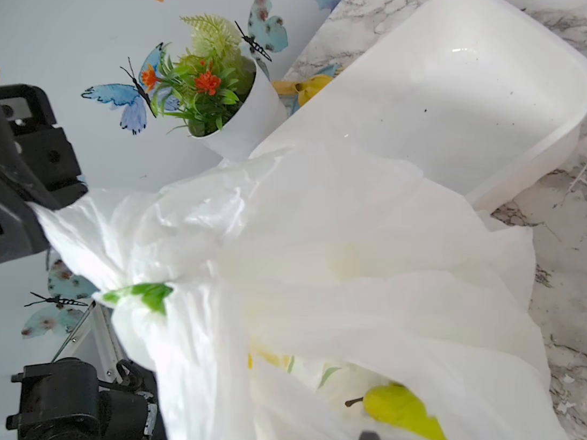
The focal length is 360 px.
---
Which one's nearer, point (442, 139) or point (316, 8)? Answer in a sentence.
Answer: Point (442, 139) is the nearer one.
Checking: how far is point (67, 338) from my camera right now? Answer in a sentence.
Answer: The camera is 72.2 cm from point (67, 338).
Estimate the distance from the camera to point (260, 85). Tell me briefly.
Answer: Somewhere near 49.2 cm.
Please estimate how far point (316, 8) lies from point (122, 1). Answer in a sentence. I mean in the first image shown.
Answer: They're about 33.3 cm apart.
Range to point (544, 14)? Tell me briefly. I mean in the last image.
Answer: Depth: 40.4 cm.
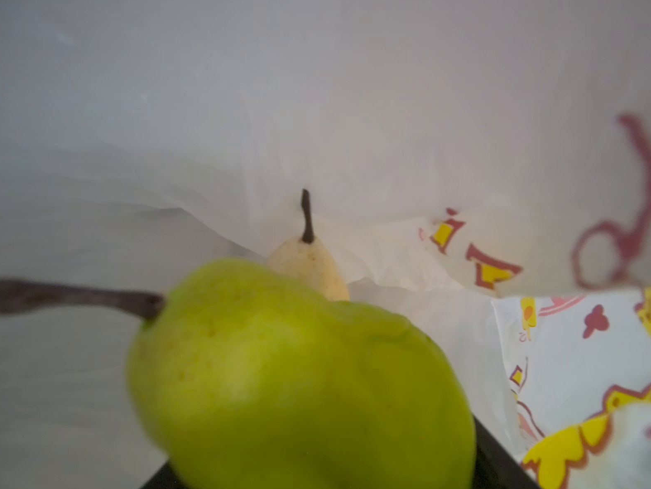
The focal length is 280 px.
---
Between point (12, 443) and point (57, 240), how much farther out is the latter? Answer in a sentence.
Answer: It's 2.2 cm deeper.
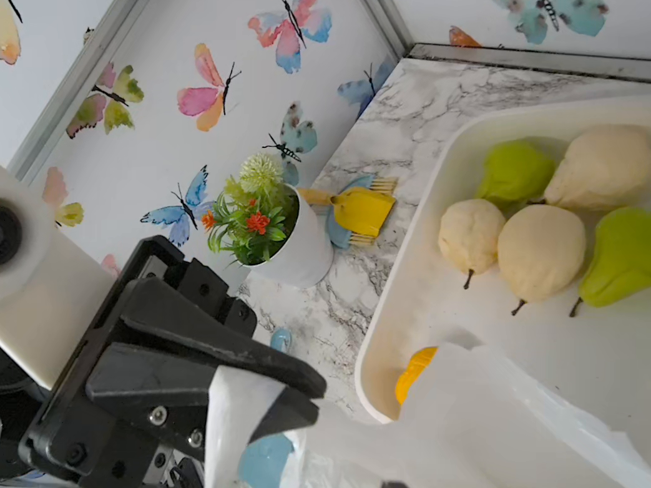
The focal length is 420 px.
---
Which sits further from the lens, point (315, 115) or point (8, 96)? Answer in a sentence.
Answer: It's point (315, 115).
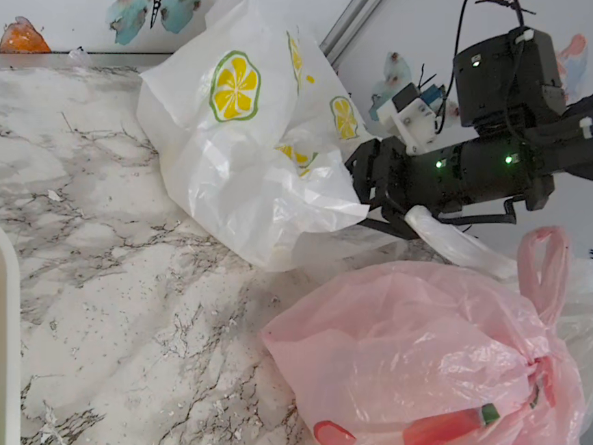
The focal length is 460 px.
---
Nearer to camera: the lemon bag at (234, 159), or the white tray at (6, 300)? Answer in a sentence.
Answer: That's the white tray.
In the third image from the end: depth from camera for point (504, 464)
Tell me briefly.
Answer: Somewhere near 6.3 cm.
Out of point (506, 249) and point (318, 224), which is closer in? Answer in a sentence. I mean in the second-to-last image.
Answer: Point (506, 249) sits closer.
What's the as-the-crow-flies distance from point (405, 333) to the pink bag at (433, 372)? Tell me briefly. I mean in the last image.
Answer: Best guess: 3.1 cm.
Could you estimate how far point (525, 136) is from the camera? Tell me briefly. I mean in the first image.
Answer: Estimated at 34.5 cm.
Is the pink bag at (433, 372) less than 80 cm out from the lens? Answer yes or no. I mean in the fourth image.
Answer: yes
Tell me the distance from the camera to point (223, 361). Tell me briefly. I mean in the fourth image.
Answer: Close to 39.4 cm.
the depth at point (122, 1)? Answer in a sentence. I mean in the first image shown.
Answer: Point (122, 1) sits about 58.7 cm away.
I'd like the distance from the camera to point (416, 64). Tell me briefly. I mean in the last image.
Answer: Depth: 79.3 cm.
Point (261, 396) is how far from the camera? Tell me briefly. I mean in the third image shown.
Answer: Looks like 12.2 cm.
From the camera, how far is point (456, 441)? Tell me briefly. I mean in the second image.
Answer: 6.1 cm.
